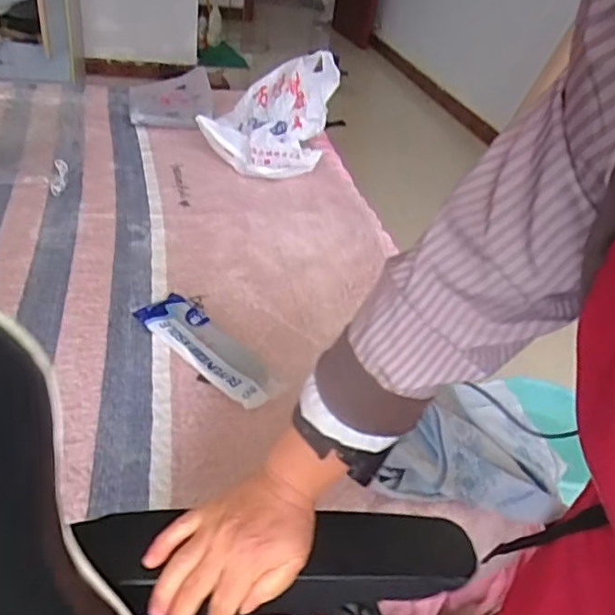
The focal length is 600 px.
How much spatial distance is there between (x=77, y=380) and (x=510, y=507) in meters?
0.661

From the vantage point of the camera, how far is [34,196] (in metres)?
1.407

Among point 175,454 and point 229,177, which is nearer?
point 175,454

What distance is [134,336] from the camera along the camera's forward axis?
104.2 centimetres

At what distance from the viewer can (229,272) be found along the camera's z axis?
4.123 feet

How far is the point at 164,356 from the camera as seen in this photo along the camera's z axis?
101.2 centimetres

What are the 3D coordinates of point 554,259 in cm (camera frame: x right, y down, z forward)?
(13.1, -2.6, 31.9)

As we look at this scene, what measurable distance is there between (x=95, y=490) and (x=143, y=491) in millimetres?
63

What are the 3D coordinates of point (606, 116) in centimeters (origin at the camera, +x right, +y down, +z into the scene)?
(11.3, -7.3, 22.9)

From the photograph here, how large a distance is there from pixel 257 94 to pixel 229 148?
0.208 m

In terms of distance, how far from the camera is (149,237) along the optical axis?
1.350m

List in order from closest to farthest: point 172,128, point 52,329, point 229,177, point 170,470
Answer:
point 170,470, point 52,329, point 229,177, point 172,128

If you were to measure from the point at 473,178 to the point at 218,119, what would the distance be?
1.442 metres

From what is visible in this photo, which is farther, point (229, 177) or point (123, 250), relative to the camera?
point (229, 177)

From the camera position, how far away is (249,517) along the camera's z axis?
461mm

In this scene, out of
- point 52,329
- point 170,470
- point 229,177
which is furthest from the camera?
point 229,177

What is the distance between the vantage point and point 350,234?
4.570 ft

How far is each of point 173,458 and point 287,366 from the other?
0.901 feet

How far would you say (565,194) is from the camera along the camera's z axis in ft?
0.962

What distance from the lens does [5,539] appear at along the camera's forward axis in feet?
1.016

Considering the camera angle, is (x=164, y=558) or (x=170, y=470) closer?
(x=164, y=558)

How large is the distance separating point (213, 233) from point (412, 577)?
1.013m

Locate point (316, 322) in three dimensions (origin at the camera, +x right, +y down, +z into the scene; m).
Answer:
(0.016, 0.028, 1.131)
